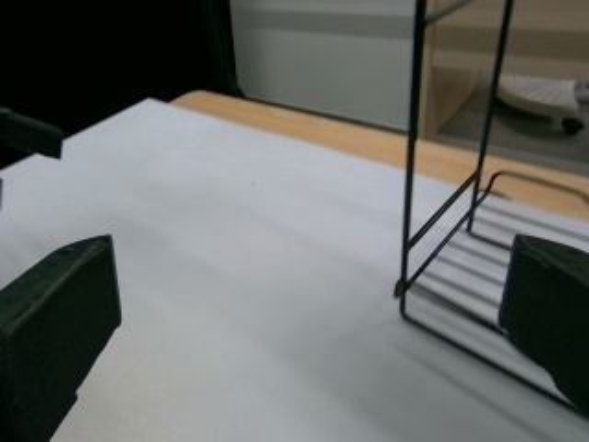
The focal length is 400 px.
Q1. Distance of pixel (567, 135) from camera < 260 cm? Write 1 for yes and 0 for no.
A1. 1

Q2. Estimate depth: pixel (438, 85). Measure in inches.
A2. 60.6 in or so.

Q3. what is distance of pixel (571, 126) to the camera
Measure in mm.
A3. Maybe 1544 mm.

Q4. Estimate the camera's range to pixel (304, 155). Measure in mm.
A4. The depth is 473 mm.

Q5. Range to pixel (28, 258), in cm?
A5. It's roughly 38.2 cm from the lens.

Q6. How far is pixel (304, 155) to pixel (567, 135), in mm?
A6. Just about 1503 mm.

